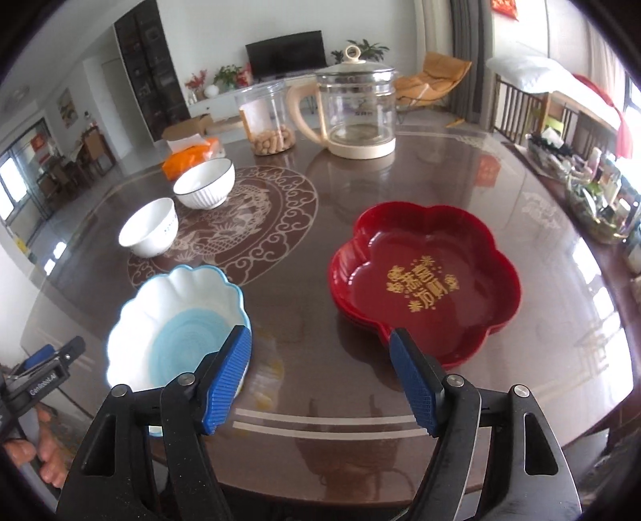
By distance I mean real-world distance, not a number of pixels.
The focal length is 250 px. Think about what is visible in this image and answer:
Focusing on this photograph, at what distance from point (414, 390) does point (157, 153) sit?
11.804 feet

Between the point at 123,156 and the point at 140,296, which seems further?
the point at 123,156

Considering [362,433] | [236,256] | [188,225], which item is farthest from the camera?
[188,225]

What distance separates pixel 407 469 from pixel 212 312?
24.3cm

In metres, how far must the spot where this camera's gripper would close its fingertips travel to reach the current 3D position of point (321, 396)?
0.098

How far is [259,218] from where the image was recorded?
356mm

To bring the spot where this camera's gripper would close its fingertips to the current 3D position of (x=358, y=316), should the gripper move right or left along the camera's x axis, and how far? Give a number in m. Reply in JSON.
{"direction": "right", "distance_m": 0.029}

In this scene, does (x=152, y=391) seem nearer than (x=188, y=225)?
Yes

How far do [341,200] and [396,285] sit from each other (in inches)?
6.92

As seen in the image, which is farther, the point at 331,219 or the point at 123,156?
the point at 123,156

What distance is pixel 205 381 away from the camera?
2.81 inches

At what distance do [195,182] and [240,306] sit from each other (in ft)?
1.025

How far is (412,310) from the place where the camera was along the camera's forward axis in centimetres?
20.9

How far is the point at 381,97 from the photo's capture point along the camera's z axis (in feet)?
1.143

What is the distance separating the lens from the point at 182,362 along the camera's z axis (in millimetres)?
213

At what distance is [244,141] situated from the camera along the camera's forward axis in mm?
592

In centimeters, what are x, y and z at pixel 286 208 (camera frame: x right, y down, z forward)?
(-4.6, -8.5, 36.1)

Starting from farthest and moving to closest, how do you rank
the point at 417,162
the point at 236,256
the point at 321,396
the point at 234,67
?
the point at 234,67
the point at 417,162
the point at 236,256
the point at 321,396

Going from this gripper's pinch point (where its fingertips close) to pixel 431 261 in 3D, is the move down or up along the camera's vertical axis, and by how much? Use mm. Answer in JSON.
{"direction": "up", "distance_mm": 41}

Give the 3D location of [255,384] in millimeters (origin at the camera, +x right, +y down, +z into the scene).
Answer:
(-57, 109, 204)

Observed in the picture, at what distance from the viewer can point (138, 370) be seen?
0.197 meters

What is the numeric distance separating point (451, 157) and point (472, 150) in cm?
9.5

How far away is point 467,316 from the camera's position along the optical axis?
19.4 cm

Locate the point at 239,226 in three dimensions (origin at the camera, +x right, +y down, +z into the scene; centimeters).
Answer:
(-11.5, -5.7, 35.1)

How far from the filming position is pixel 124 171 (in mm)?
2501

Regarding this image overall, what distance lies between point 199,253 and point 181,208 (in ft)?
0.541

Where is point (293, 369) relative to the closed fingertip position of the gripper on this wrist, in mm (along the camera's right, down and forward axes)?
(-23, 58, 81)
